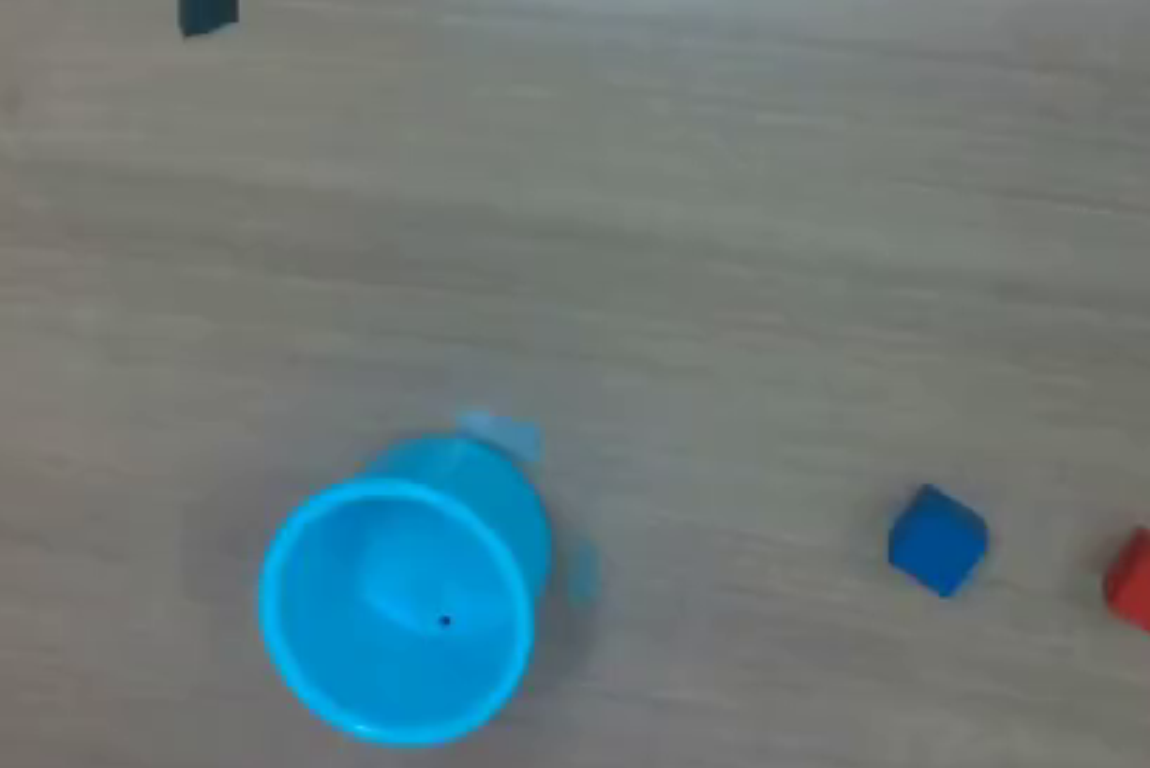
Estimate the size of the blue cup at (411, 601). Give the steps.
True size ≈ 10.9 cm
Edge pixels: (284, 678), (547, 520)
Size in the image = √((547 − 284)² + (678 − 520)²) = 307 px
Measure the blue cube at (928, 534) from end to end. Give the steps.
True size ≈ 2.9 cm
Edge pixels: (901, 517), (975, 564)
Size in the image = √((975 − 901)² + (564 − 517)²) = 88 px
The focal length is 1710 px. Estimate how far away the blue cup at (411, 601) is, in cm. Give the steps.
Depth = focal length × true size ÷ size in the image = 1710 × 10.9 ÷ 307 = 60.7 cm
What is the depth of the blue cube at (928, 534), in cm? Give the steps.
Depth = focal length × true size ÷ size in the image = 1710 × 2.9 ÷ 88 = 56.4 cm
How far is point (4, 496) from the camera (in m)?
0.71
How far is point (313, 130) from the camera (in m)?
0.65
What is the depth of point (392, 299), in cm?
65.5
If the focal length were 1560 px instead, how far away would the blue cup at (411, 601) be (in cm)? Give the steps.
Depth = focal length × true size ÷ size in the image = 1560 × 10.9 ÷ 307 = 55.4 cm
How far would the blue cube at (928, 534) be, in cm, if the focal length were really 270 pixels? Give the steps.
Depth = focal length × true size ÷ size in the image = 270 × 2.9 ÷ 88 = 8.9 cm
